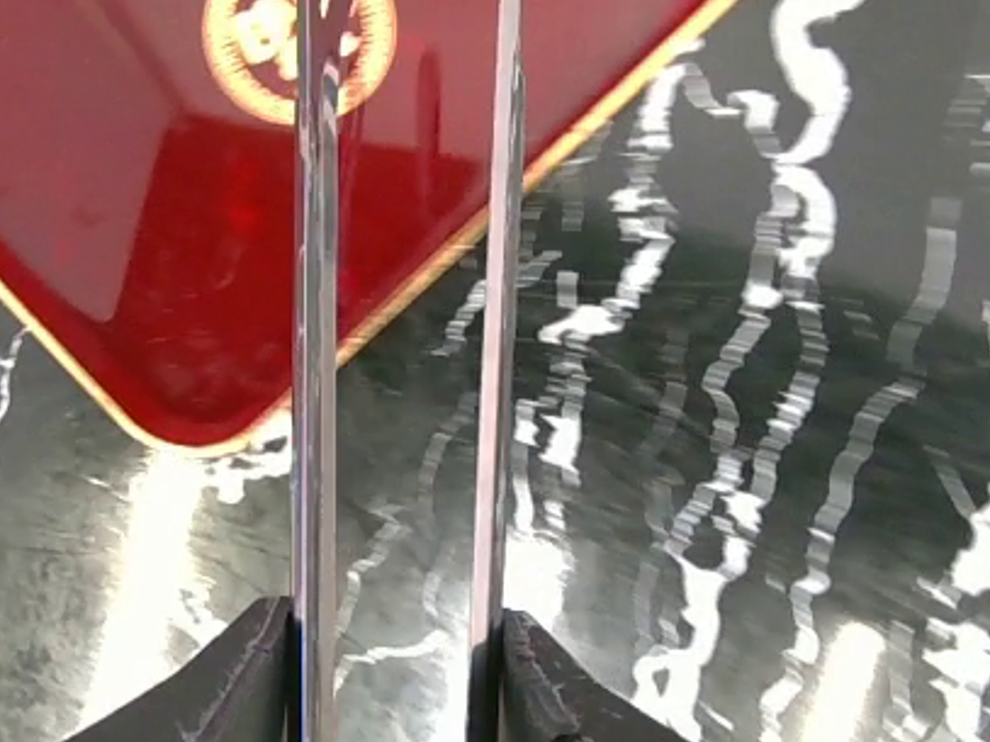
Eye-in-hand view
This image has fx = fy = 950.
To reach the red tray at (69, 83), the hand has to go left.
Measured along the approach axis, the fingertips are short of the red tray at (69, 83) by 204 millimeters.
